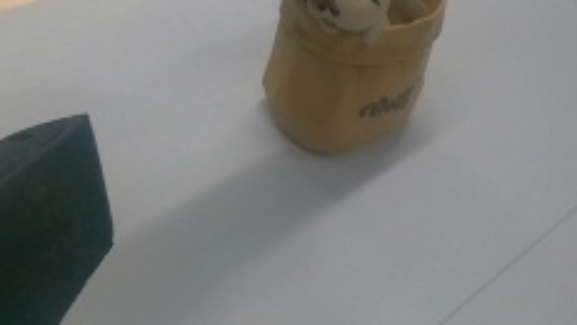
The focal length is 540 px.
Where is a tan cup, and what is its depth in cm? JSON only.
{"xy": [340, 81], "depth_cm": 24.9}
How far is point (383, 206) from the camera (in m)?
0.27
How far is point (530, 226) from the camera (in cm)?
27.9
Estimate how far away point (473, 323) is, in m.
0.24
